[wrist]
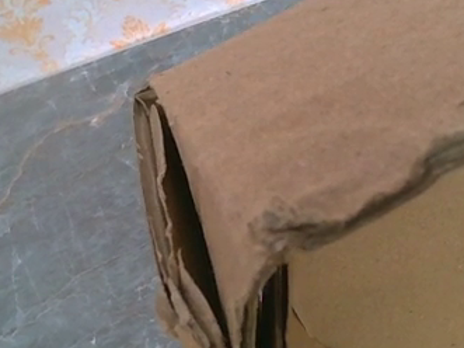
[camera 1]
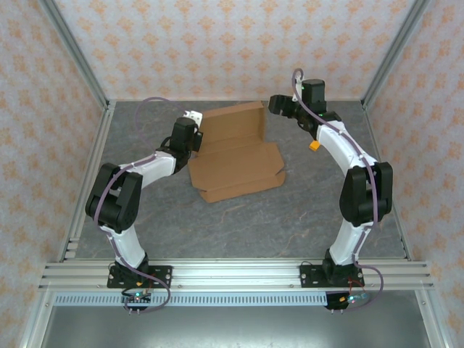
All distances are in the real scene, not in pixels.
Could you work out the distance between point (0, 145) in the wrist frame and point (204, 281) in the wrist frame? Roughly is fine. 32 cm
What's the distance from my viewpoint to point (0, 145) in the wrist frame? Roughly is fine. 35 cm
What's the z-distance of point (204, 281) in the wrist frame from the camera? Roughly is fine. 6 cm
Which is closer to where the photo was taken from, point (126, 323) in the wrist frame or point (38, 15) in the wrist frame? point (126, 323) in the wrist frame
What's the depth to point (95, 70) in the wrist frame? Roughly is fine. 36 cm
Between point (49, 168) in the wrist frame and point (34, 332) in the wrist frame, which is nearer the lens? point (34, 332) in the wrist frame
